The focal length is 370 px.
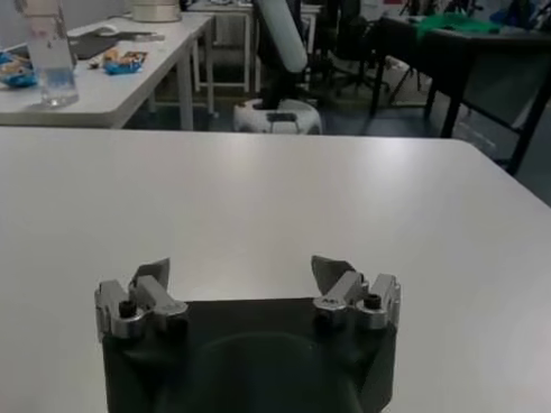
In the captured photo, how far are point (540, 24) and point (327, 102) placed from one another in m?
4.16

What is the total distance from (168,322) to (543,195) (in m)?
2.57

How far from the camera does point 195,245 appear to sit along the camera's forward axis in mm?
355

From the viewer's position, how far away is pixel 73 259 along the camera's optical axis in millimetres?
328

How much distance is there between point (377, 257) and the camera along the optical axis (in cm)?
35.6

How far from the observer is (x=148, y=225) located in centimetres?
38.0

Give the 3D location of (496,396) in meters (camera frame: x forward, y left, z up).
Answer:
(0.244, -0.141, -0.121)

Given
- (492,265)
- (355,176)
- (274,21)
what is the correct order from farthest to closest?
(274,21) → (355,176) → (492,265)

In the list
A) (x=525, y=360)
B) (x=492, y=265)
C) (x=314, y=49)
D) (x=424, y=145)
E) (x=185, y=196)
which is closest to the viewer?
(x=525, y=360)

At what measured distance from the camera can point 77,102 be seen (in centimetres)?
72.0

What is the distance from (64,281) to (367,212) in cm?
31.0

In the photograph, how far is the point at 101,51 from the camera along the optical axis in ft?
3.87

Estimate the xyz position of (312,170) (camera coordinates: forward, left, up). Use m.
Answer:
(0.503, -0.048, 0.049)

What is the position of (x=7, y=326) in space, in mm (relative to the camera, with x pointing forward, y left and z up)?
(262, 201, -89)

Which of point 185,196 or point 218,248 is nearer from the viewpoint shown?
point 218,248

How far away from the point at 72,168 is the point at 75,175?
0.070 ft

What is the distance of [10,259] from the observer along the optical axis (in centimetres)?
32.3

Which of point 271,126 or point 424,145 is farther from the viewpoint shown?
point 271,126

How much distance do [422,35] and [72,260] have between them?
8.073ft

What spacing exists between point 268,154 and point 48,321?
0.35 meters

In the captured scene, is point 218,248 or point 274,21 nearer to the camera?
point 218,248

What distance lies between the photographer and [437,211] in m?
0.43

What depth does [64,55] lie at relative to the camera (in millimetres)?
672
